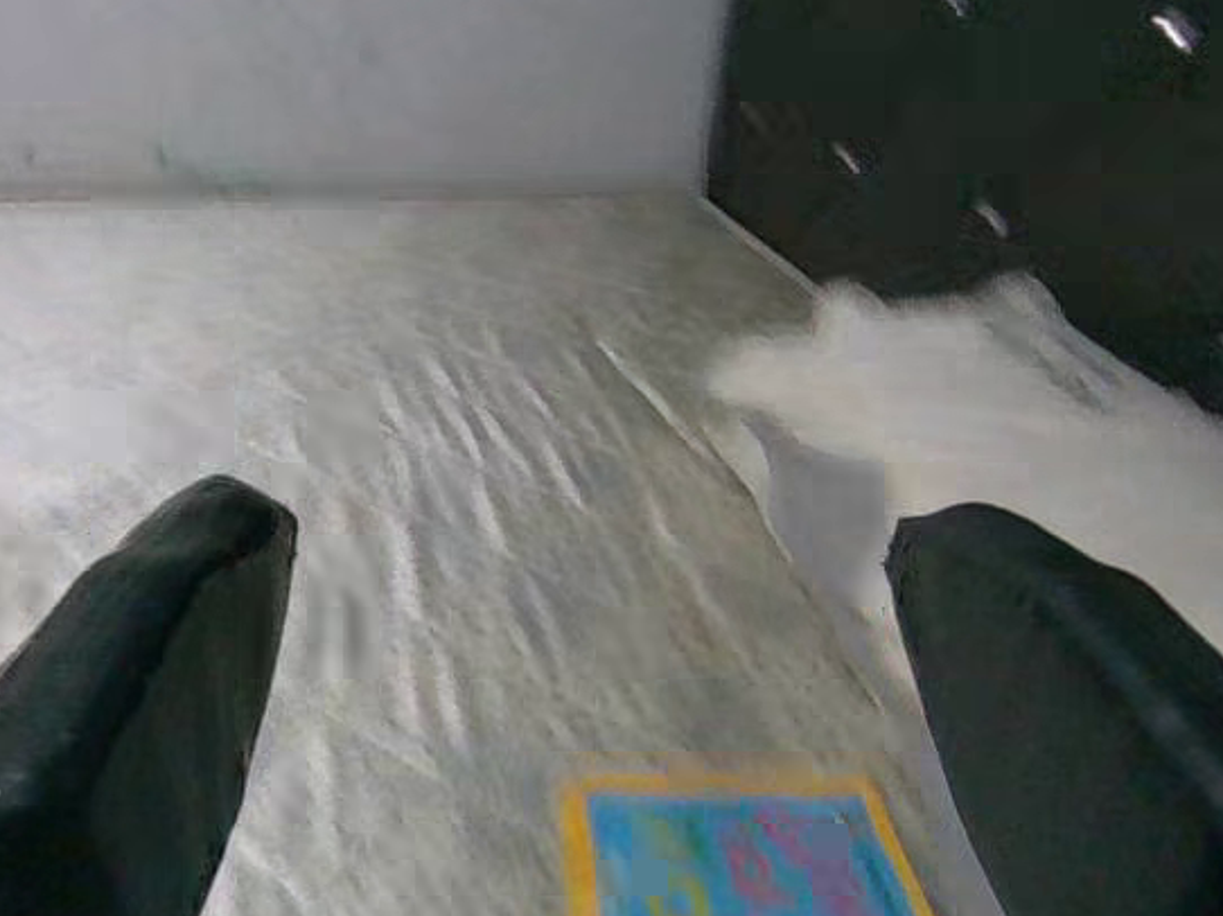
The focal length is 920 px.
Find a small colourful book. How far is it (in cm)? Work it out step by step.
Pixel: (761, 908)
Edge pixels: (569, 905), (930, 905)
Size in pixels = 930 - 569 = 361 px
Actual size: about 18.5 cm
Depth = focal length * actual size / size in pixels = 920 * 18.5 / 361 = 47.1 cm
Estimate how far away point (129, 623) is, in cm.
6.9
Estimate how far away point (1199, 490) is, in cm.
51.0
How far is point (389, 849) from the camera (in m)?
0.479
